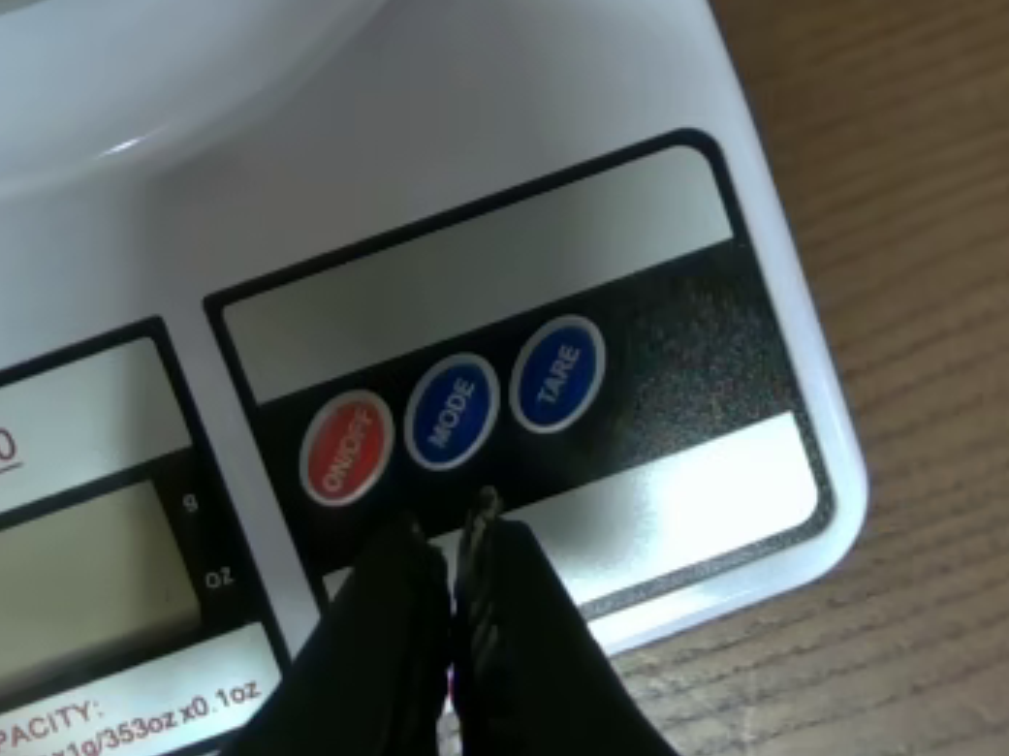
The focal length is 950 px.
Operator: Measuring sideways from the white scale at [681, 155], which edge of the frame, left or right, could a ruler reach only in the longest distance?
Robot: left
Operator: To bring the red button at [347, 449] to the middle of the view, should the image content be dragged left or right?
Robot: right
